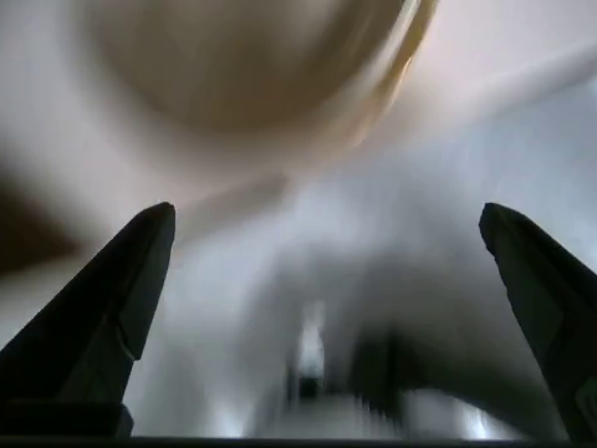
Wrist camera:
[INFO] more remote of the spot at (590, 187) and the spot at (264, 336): The spot at (264, 336).
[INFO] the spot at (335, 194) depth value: 660 mm.
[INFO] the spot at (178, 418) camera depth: 811 mm.
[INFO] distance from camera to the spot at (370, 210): 645 mm.
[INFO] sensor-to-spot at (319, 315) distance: 734 mm.
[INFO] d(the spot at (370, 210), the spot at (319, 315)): 219 mm.
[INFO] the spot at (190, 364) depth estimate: 871 mm.
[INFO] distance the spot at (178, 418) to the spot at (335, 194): 549 mm.
